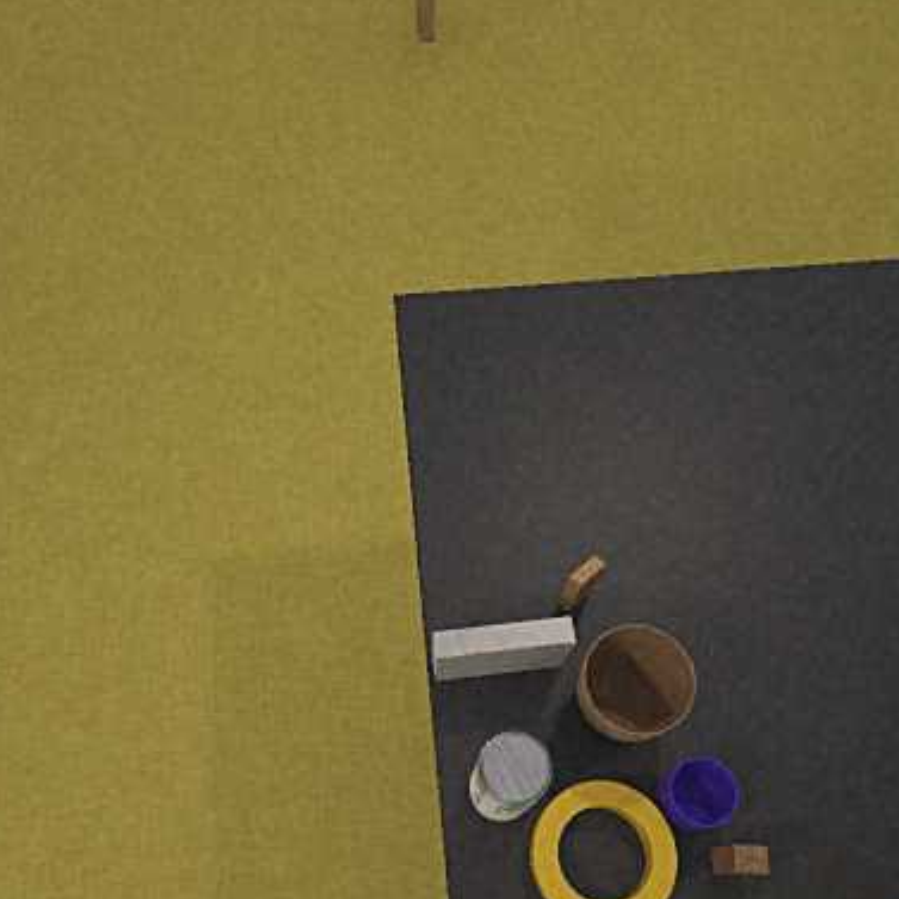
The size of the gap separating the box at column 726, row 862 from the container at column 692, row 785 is 16mm.
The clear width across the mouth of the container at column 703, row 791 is 51mm.
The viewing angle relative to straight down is 27°.
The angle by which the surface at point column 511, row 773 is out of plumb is 90°.
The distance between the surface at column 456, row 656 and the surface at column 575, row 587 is 121mm.
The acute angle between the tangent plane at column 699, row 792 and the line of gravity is 89°.
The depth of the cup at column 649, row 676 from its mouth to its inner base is 85mm.
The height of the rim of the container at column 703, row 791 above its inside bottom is 43mm.
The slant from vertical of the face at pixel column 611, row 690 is 90°.
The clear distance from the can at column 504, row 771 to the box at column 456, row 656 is 72mm.
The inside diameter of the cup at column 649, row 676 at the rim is 85mm.
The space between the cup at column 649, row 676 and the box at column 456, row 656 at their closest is 13mm.
